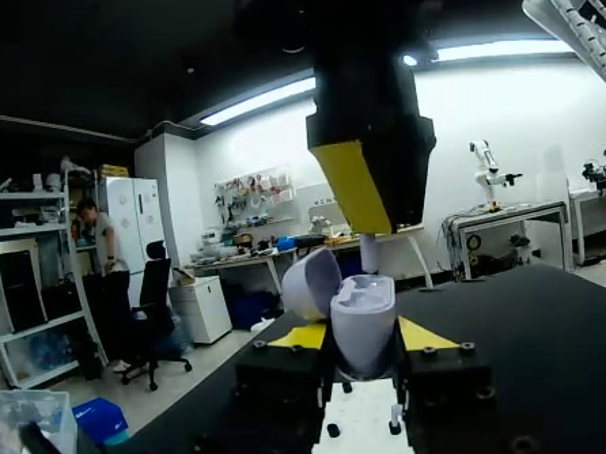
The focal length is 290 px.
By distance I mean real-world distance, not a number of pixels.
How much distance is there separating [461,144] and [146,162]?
4023mm

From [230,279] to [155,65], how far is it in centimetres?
285.2

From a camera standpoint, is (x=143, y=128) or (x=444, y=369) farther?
(x=143, y=128)

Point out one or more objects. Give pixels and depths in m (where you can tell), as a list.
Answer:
- small pale earbud (364,258)
- lavender earbud case (362,325): 0.095 m

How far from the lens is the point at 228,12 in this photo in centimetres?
237.5

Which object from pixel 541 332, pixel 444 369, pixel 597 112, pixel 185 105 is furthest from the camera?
pixel 185 105

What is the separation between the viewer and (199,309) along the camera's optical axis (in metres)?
2.518

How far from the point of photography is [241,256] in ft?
10.421

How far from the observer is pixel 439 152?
2.706 metres

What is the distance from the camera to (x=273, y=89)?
113.91 inches

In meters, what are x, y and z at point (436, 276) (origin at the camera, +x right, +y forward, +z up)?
(1.400, 2.784, -0.548)

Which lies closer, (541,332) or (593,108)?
(541,332)

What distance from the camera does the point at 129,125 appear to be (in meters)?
3.468

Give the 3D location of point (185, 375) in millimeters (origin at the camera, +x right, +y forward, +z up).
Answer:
(-999, 1942, -1166)

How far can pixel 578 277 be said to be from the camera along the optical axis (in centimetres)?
35.8

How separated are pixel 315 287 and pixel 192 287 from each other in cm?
268.4

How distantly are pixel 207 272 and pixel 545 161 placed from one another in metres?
4.052

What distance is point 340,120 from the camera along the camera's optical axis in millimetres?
91
